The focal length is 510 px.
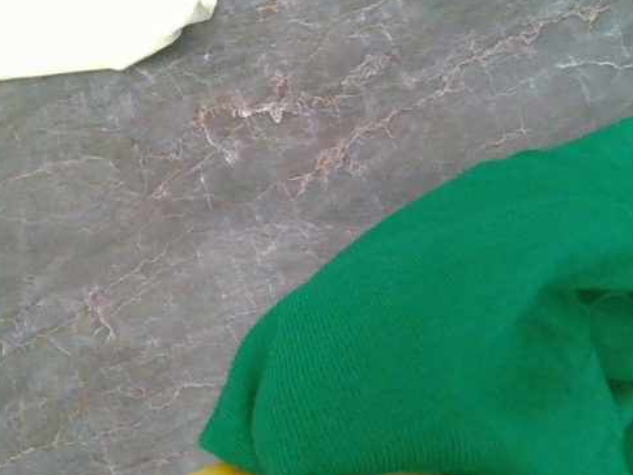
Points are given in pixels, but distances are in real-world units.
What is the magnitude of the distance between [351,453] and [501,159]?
15.3 centimetres

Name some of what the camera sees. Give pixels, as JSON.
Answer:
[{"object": "green cloth", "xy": [505, 315]}]

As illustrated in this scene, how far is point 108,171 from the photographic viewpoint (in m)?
0.215

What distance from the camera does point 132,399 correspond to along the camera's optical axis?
0.647ft

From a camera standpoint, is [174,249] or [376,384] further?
[174,249]

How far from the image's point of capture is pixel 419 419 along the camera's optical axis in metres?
0.071

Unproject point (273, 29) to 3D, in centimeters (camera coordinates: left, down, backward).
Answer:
(1.8, -8.7, -21.8)

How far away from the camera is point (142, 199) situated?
0.211 m

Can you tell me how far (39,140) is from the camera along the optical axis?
22.2 cm

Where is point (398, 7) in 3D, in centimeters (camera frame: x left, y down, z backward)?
(-3.3, -9.3, -21.4)

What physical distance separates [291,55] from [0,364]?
0.583 feet

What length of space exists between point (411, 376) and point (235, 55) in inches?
7.12

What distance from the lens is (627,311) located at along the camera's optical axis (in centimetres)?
15.8

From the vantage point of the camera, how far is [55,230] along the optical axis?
0.213 metres

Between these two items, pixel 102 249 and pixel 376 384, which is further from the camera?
pixel 102 249

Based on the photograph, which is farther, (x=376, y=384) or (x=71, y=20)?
(x=71, y=20)

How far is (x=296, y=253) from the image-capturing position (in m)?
0.201

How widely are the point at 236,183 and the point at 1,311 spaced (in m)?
0.115
